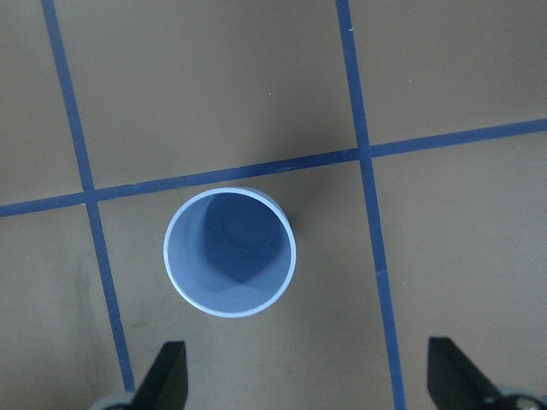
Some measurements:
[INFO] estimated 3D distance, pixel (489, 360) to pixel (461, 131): 201 mm
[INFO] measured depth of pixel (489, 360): 345 mm
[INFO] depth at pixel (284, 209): 335 mm
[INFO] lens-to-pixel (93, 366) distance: 359 mm
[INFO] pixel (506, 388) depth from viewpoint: 347 mm
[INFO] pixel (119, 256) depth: 345 mm
